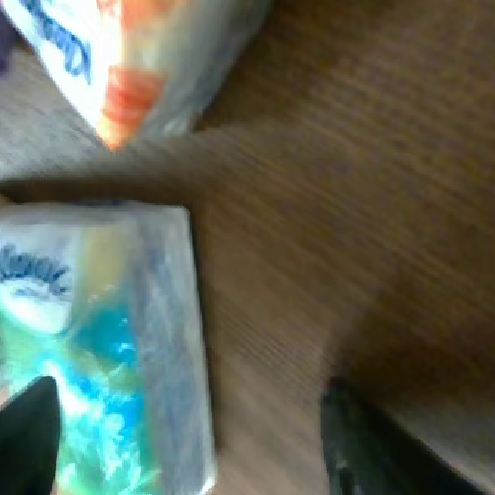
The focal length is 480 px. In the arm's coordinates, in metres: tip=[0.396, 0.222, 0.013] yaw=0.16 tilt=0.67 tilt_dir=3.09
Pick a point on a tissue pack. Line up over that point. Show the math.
Tissue pack: at (111, 332)
Where the gripper would land: (243, 356)
Gap right in the picture ≈ -0.017 m
Gap up in the picture ≈ 0.011 m
Picture right, in the arm's axes = (cos(yaw), sin(yaw)) = (cos(0.16), sin(0.16)) = (0.987, 0.159)
Picture up, in the arm's axes = (-sin(yaw), cos(yaw)) = (-0.159, 0.987)
Move = gap right × picture right + gap up × picture up = -0.017 × (0.987, 0.159) + 0.011 × (-0.159, 0.987) = (-0.019, 0.008) m
Goal = tip + move = (0.396, 0.222) + (-0.019, 0.008) = (0.377, 0.230) m
Length of the move = √((-0.019)² + 0.008²) = 0.021 m
Lined up before the move (within 0.02 m)? 0.021 ≥ 0.02, so no
